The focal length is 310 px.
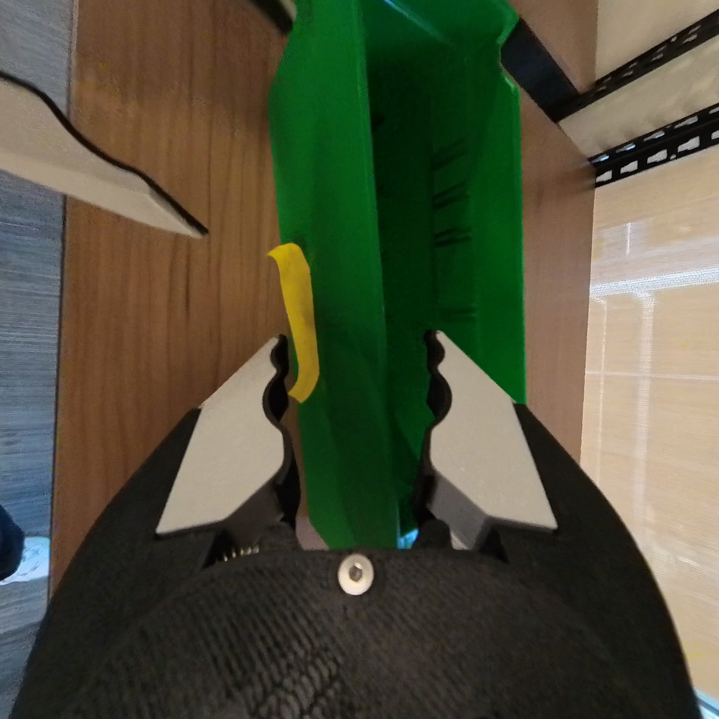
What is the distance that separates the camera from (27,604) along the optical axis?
0.951 meters

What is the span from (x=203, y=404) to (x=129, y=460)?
9.3 centimetres

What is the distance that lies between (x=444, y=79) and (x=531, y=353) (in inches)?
12.27

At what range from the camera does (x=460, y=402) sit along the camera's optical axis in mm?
91

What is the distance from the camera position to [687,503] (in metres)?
0.391

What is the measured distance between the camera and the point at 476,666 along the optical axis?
0.040 meters

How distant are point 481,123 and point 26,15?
1596 mm

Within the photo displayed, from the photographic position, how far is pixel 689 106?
40.3 cm

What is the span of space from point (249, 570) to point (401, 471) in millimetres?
182

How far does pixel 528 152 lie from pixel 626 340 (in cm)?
30.1

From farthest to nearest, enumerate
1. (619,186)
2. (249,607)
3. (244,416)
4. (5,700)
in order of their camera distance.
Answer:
1. (5,700)
2. (619,186)
3. (244,416)
4. (249,607)

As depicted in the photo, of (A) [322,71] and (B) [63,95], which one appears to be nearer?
(A) [322,71]

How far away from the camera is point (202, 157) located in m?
0.164

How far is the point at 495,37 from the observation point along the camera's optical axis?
0.154 m

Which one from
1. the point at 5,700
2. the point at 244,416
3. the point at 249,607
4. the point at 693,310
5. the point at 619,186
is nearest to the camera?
the point at 249,607

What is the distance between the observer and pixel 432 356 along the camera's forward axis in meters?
0.127

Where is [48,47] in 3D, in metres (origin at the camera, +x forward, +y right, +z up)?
(0.964, -0.967, 0.967)

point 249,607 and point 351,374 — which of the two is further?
point 351,374

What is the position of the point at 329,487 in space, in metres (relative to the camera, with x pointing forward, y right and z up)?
(0.163, -0.016, -0.069)

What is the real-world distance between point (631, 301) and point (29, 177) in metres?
0.604

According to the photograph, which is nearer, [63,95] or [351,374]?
[351,374]

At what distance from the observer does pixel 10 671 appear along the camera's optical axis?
931 mm

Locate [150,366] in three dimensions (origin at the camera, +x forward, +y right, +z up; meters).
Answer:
(0.153, -0.104, -0.004)
